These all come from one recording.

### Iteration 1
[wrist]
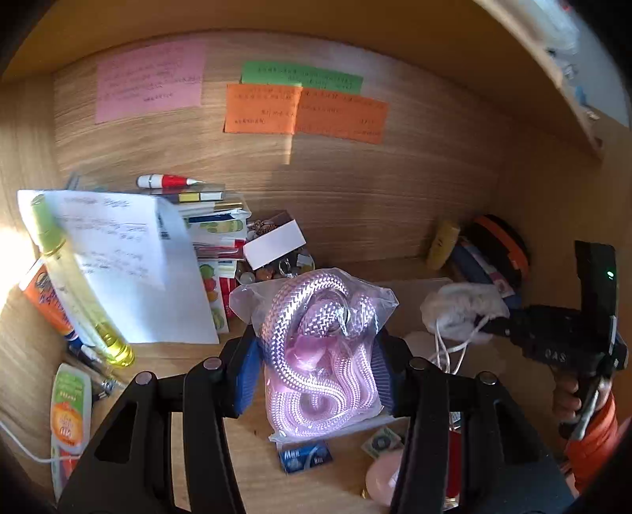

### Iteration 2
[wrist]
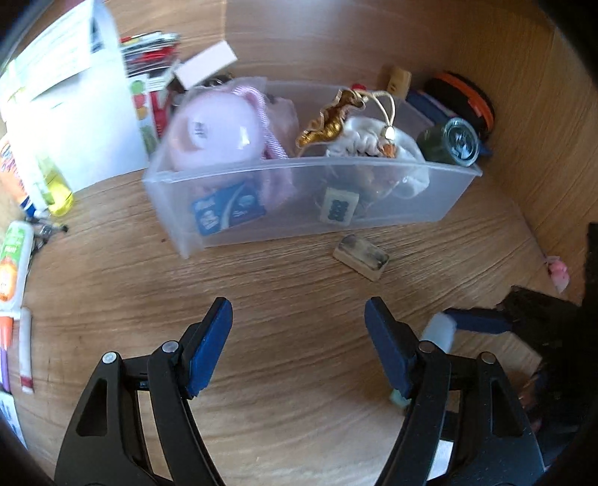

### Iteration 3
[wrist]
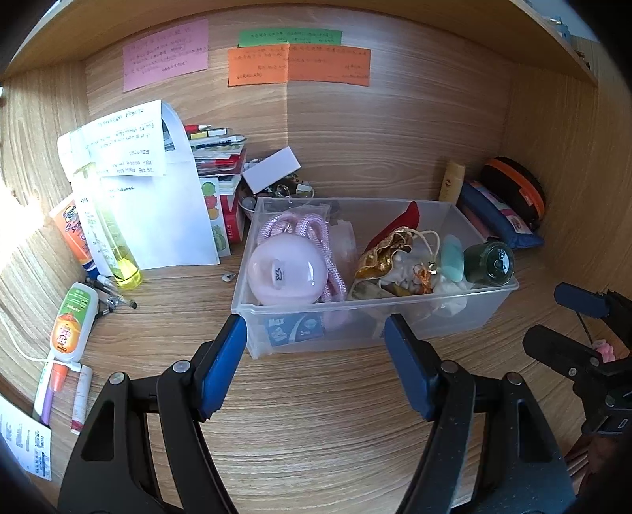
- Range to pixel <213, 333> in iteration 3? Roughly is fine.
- 236 millimeters.
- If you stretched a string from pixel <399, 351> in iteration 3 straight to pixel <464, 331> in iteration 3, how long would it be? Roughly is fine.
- 207 millimeters.
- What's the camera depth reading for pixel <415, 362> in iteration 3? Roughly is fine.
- 75 millimeters.
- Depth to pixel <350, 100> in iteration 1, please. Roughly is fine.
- 256 millimeters.
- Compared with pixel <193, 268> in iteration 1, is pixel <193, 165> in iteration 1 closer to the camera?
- No.
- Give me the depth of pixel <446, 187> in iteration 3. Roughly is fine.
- 393 millimeters.
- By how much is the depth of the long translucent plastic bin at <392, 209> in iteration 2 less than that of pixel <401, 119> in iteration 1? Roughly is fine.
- 105 millimeters.
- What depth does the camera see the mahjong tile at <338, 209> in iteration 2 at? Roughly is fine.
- 172 millimeters.
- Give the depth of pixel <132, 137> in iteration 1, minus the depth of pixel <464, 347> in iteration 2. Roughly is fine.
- 79 millimeters.
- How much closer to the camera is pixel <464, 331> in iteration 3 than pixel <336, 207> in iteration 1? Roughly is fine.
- 104 millimeters.
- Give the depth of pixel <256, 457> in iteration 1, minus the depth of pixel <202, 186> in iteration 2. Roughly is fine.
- 55 millimeters.
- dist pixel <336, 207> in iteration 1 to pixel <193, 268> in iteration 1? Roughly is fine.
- 217 millimeters.
